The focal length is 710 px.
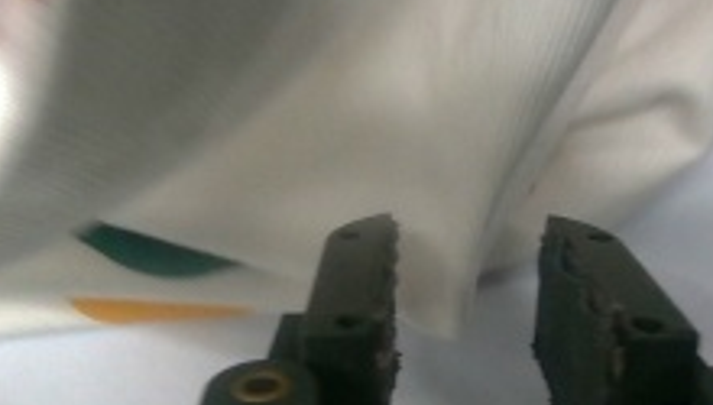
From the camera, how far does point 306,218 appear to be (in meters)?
0.122

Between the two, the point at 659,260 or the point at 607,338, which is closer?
the point at 607,338

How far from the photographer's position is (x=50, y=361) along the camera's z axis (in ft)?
0.499

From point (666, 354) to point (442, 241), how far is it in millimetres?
53

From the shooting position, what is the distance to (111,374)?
0.487 feet

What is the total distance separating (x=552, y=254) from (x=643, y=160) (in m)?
0.061

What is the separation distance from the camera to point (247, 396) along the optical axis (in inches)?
2.70

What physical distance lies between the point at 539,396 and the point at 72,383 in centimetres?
9.6

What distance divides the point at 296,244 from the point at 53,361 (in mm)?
69

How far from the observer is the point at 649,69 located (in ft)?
0.471

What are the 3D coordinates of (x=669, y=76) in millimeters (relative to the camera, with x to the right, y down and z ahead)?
(64, -26, 142)

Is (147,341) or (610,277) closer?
(610,277)

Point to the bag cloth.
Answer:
(361,66)

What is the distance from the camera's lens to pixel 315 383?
0.240 ft

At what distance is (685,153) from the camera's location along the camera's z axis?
0.471ft

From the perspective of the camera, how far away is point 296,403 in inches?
2.61

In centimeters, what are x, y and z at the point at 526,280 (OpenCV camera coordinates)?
(3.2, 1.5, 12.9)

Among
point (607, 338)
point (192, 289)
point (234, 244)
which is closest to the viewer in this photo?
point (607, 338)
